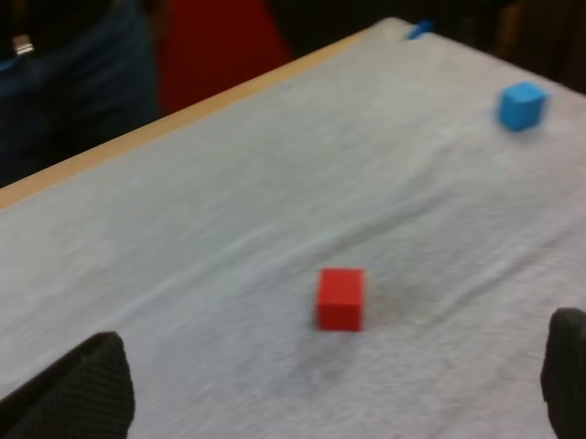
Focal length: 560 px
If the picture were reflected across its vertical centre line, is the red cube @ x=339, y=298 then to the right or left of the blue cube @ x=522, y=104?
Answer:
Right.
From the camera's view, is it untrue that the blue cube @ x=522, y=104 is not to the right of the red cube @ x=339, y=298?
Answer:
Yes.
